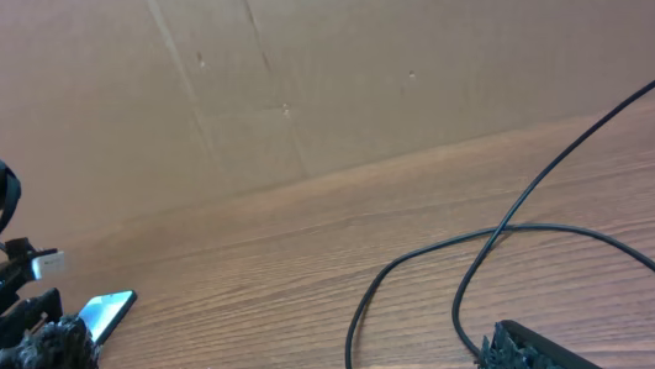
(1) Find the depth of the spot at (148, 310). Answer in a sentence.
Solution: The depth is 454 millimetres.
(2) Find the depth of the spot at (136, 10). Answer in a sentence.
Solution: The depth is 570 millimetres.
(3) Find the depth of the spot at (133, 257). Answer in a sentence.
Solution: The depth is 592 millimetres.
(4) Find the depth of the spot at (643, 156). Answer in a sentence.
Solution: The depth is 433 millimetres.
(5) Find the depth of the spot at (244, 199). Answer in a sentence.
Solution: The depth is 653 millimetres.
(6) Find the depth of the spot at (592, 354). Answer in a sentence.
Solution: The depth is 263 millimetres.
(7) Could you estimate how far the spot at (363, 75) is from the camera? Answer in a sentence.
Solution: The spot at (363, 75) sits about 572 millimetres away.
